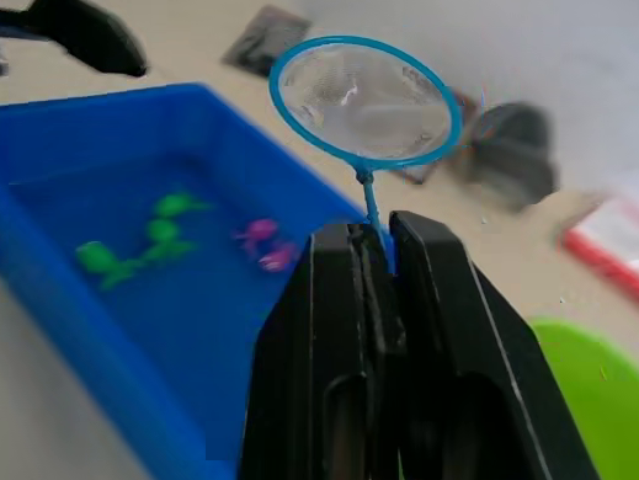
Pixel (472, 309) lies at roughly 0.064 m from the camera.
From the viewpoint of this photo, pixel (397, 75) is 0.190 m away.
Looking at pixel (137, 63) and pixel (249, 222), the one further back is pixel (249, 222).
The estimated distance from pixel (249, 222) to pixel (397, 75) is 0.207 m.
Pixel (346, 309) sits 0.064 m from the camera.
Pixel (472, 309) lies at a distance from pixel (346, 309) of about 0.017 m.
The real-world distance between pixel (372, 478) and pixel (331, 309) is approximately 0.024 m.
